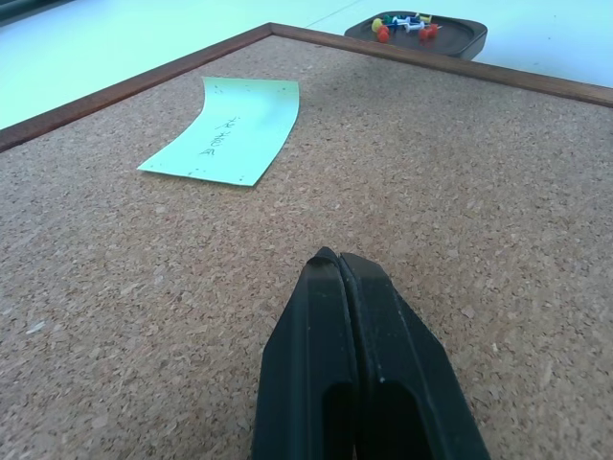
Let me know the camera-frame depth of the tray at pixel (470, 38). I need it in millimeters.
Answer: Close to 256mm.
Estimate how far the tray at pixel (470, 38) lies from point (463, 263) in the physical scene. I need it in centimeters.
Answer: Close to 21cm.
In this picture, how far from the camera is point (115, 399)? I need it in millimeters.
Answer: Maybe 89mm.
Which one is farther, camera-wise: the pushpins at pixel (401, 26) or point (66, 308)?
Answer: I think the pushpins at pixel (401, 26).
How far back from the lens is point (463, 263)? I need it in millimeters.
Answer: Roughly 115mm from the viewpoint.
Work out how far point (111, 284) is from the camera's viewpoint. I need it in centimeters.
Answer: 11cm from the camera.
